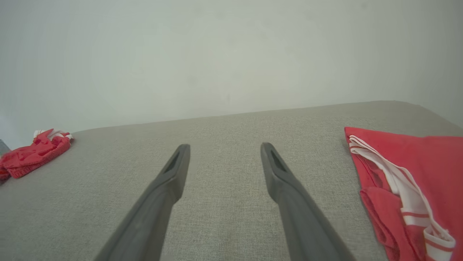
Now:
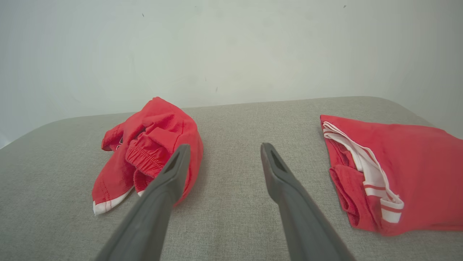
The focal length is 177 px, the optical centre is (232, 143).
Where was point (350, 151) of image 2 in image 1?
[382, 170]
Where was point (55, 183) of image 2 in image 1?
[69, 203]
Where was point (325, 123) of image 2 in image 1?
[351, 137]
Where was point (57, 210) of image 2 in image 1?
[71, 234]
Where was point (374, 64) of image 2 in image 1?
[396, 66]
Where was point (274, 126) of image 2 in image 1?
[292, 139]
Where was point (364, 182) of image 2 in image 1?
[401, 209]
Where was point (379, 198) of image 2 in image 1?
[421, 228]
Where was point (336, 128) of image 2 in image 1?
[364, 142]
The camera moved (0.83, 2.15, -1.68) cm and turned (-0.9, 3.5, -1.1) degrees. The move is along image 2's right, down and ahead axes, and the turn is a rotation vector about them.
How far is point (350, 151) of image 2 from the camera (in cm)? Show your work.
In image 1: (382, 170)
Lens distortion: small
Without the rotation = (382, 170) rotated by (0.9, -3.5, 1.1) degrees = (364, 169)
Parallax in y = 169 − 151 = 18 px
Pixels from centre = 169 − 143 = 26 px
Depth = (focal length × move down − pixels from centre × move ahead) / parallax = (177 × 2.15 − 26 × (-1.68)) / 18 = (380.55 − (-43.68)) / 18 = 424.23 / 18 = 23.6 cm
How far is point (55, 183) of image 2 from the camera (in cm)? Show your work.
In image 1: (69, 203)
Lens distortion: too large to triangulate
Depth ≈ 26.9 cm
